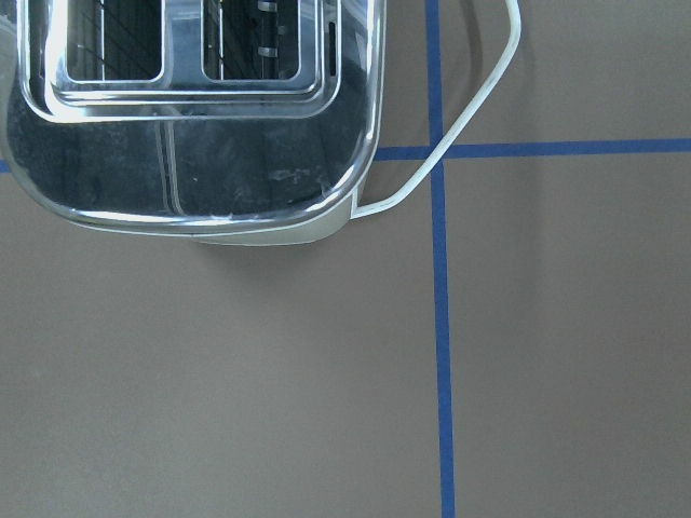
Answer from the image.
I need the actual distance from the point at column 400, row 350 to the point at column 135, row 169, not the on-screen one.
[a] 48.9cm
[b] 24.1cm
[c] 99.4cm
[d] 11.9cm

[b] 24.1cm

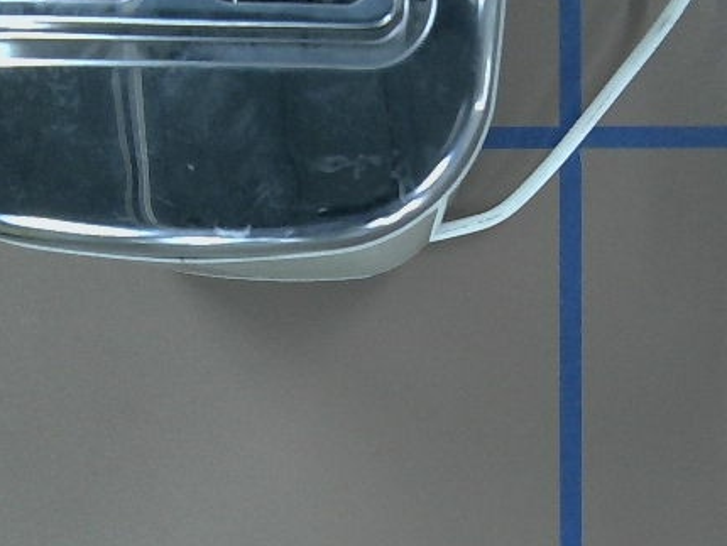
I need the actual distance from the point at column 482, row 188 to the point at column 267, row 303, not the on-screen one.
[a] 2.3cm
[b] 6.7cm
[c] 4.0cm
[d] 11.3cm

[d] 11.3cm

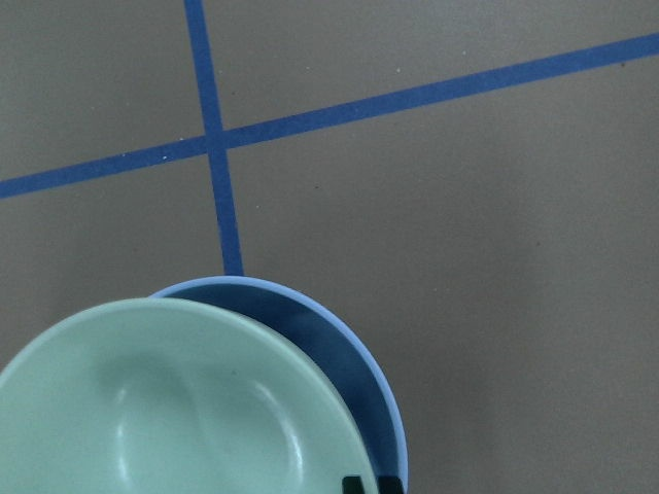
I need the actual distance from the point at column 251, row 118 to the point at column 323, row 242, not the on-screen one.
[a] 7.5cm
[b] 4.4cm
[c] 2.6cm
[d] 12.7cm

[a] 7.5cm

